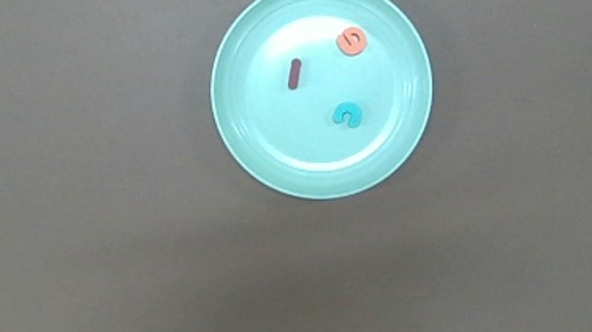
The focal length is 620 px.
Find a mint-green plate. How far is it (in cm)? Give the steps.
Position in the image: (299, 139)
Edge pixels: (211, 89), (431, 89)
Span in pixels = 431 − 211 = 220 px
Physical span ≈ 19.6 cm
Distance from the camera = focal length × physical span ÷ span in pixels = 620 × 19.6 ÷ 220 = 55.2 cm
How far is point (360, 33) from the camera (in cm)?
55.6
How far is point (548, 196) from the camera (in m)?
0.572
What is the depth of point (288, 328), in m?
0.597
